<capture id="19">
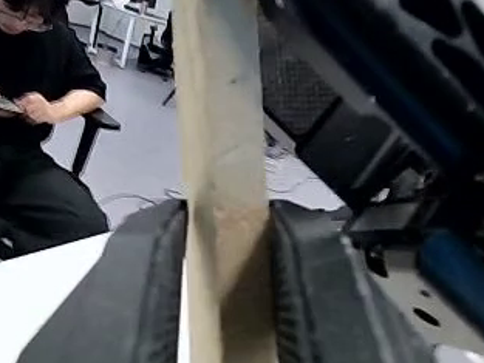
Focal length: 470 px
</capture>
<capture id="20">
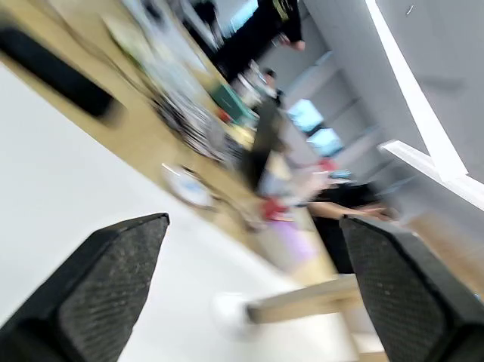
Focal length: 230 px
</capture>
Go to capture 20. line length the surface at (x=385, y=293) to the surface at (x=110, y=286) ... 77 mm
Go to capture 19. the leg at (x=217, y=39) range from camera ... 88 mm
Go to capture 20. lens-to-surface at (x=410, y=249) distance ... 60 mm
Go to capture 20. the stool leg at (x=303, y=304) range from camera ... 284 mm
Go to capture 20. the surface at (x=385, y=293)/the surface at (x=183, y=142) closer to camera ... the surface at (x=385, y=293)
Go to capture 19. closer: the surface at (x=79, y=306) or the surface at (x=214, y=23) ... the surface at (x=79, y=306)
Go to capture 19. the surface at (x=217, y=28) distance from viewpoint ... 88 mm
